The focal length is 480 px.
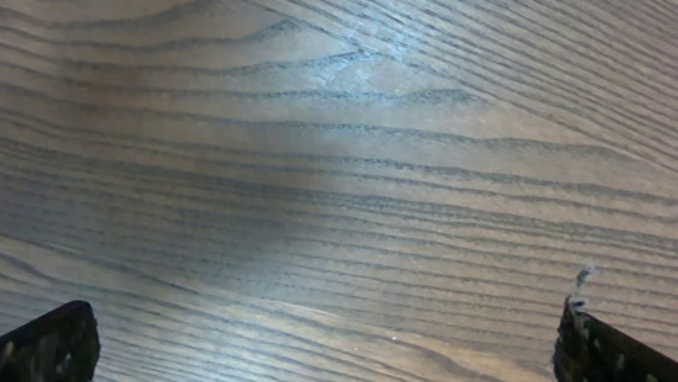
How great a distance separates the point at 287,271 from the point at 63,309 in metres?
0.134

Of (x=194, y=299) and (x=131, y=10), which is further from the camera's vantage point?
(x=194, y=299)

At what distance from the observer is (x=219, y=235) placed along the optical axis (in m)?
0.207

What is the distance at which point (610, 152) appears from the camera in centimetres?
23.3

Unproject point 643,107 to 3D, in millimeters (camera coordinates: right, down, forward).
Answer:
(149, -41, 229)

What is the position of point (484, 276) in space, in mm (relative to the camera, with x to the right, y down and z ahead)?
(72, 42, 238)

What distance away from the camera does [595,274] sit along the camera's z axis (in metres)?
0.251

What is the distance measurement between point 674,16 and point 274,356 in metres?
0.248

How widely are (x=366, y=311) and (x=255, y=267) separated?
0.058m

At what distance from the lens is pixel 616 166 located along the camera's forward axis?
0.235 meters

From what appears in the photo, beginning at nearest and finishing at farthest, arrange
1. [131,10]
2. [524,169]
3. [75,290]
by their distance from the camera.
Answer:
[131,10], [75,290], [524,169]

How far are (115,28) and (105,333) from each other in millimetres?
130

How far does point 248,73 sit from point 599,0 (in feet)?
0.530

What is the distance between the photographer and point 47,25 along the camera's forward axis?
0.172 metres

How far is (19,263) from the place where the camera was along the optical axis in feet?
0.637

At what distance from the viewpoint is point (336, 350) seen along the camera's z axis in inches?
9.19

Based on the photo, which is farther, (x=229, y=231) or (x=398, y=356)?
(x=398, y=356)

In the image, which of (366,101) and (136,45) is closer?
(136,45)

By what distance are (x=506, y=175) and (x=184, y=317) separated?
16.2 cm

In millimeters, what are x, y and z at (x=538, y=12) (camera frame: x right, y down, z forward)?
(89, -79, 207)

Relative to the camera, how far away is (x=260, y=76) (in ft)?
0.629

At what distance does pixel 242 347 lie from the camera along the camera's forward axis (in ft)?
0.733

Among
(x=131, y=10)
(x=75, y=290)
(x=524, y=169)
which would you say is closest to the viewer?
(x=131, y=10)
